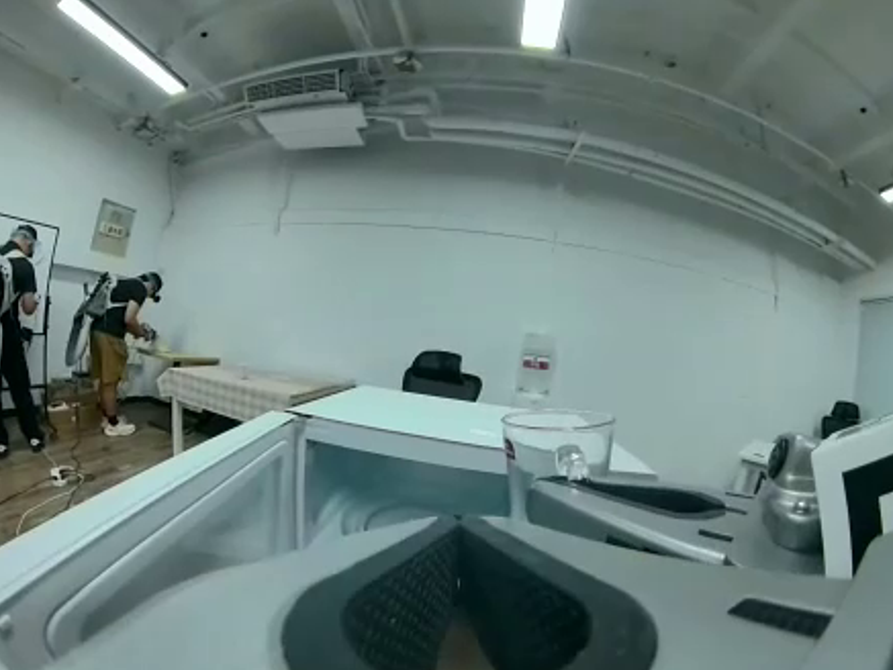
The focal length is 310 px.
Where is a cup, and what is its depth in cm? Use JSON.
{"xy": [569, 444], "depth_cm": 17.1}
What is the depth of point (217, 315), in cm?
274.2
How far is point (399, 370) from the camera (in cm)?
262.3
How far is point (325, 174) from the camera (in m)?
2.63
